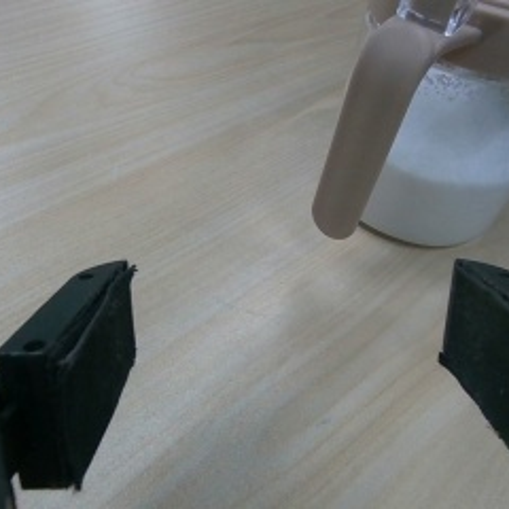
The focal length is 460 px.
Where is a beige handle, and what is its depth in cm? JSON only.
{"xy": [401, 47], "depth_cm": 11.9}
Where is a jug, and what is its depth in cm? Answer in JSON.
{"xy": [484, 64], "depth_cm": 13.1}
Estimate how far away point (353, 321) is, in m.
0.17
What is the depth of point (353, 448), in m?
0.14
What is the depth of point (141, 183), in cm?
20.6
